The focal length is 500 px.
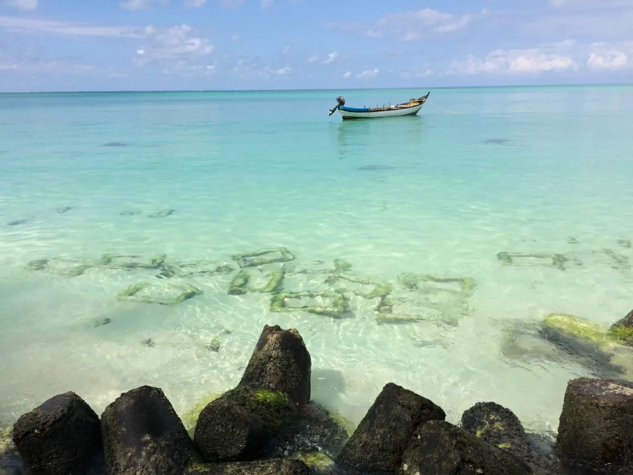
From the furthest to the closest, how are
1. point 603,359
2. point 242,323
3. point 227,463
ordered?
point 242,323, point 603,359, point 227,463

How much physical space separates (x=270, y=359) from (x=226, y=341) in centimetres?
201

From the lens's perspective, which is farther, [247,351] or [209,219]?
[209,219]

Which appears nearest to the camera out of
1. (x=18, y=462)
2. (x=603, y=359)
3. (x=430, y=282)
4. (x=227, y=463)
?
(x=227, y=463)

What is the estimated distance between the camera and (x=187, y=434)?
343cm

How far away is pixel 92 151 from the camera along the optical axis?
934 inches

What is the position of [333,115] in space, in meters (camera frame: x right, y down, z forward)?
(1.73, -12.80, 51.91)

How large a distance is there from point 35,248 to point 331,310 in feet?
20.6

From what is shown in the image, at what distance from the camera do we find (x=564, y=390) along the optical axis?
489 cm

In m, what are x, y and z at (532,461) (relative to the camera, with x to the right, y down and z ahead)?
(1.49, 1.54, 3.41)

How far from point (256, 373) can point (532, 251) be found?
21.3 ft

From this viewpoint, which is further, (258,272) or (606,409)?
(258,272)

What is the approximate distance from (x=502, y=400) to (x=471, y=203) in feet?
27.8

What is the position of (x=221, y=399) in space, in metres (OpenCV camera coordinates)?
(-0.67, 1.14, 3.49)

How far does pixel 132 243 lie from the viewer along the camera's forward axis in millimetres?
9844

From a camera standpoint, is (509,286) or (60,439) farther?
(509,286)

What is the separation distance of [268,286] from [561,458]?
4727mm

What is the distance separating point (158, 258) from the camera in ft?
29.3

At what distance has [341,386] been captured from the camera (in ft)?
16.7

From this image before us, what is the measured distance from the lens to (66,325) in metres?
6.53

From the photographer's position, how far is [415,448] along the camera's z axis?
300 centimetres

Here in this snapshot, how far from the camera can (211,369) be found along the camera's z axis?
214 inches

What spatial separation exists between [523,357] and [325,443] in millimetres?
2740
